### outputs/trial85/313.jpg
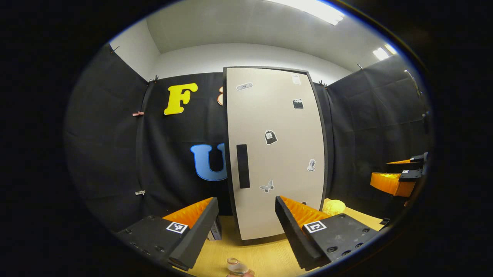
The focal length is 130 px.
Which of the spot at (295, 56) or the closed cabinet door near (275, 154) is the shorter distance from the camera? The closed cabinet door near (275, 154), I think.
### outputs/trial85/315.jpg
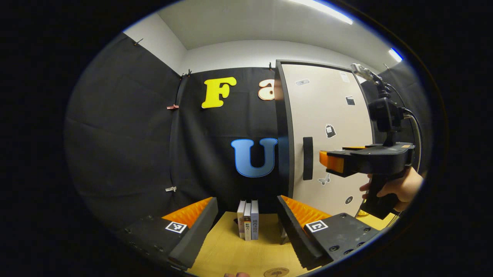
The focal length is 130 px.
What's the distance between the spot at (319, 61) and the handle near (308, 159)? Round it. Close to 143 centimeters.
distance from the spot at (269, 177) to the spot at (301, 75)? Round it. Estimated: 73 centimeters.
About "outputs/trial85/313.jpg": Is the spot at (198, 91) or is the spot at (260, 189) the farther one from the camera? Looks like the spot at (198, 91).
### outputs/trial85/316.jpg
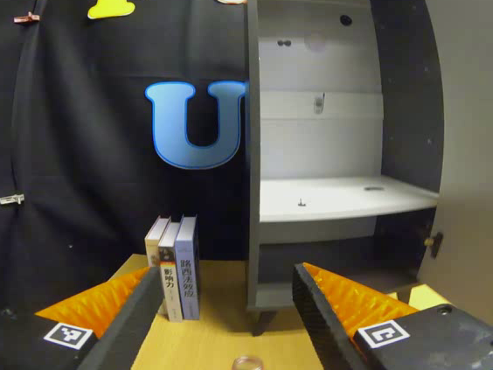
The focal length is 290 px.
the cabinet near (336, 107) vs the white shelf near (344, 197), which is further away It's the cabinet.
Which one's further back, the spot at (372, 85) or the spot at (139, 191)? The spot at (139, 191) lies farther out.
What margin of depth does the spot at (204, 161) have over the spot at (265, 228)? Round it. The spot at (204, 161) sits 13 centimeters further back.
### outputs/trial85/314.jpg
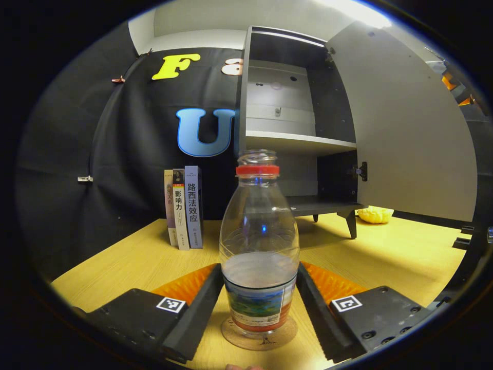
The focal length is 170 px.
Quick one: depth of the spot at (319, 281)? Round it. The camera is 9 centimeters from the spot at (319, 281).
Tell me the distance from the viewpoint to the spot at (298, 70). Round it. Roughly 66 centimeters.
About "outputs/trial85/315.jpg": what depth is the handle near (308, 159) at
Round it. 35 centimeters from the camera.
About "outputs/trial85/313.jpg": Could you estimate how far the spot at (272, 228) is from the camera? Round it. Maybe 36 centimeters.
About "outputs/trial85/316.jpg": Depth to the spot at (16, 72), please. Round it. It's about 64 centimeters away.
